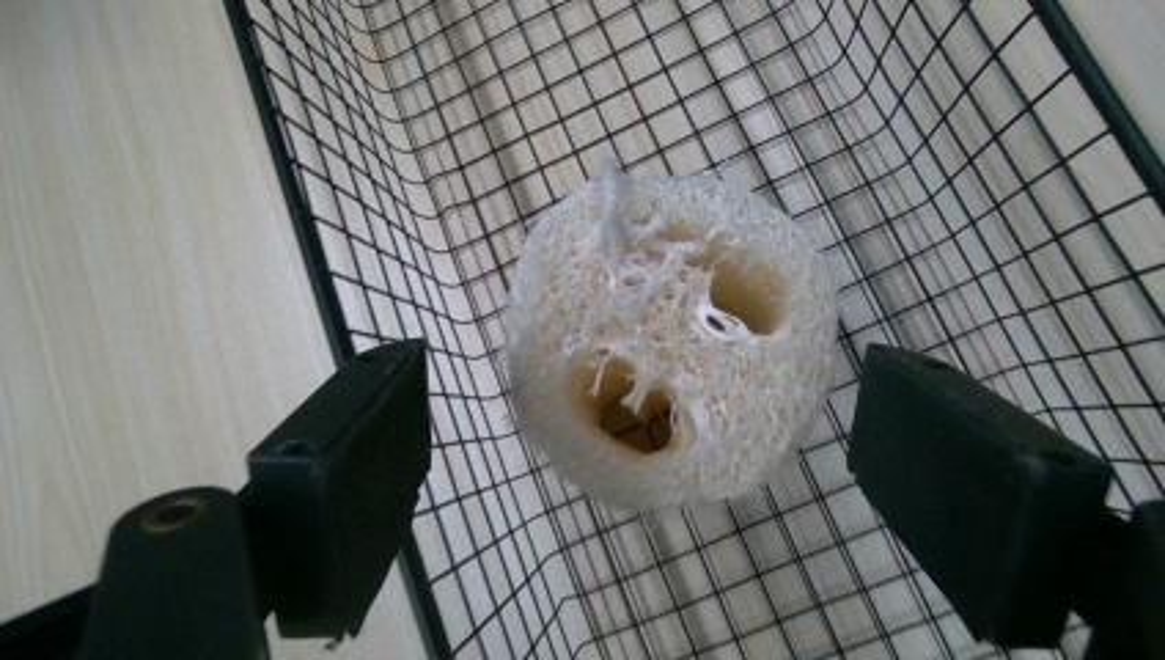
Prompt: How wide is the pale loofah sponge, so I know how far to open the claw?
Response: 0.057 meters.

